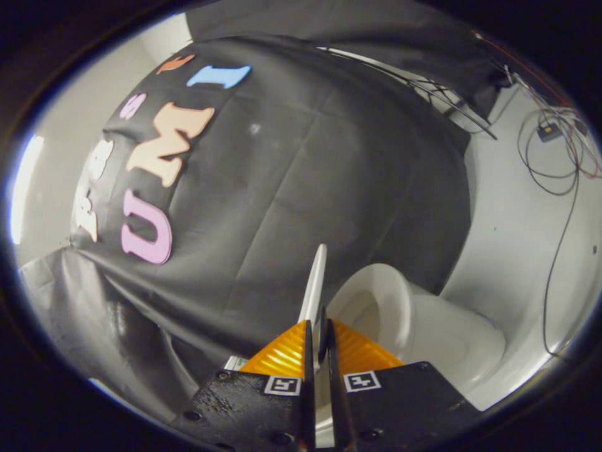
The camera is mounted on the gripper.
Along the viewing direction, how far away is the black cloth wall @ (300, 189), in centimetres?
50.7cm

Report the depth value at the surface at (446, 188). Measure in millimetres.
478mm

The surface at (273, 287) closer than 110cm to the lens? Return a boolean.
true

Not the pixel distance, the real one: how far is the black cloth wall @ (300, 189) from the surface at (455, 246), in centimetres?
48.6cm

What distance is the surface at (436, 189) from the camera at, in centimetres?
47.7cm

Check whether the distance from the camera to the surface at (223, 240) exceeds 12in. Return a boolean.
true

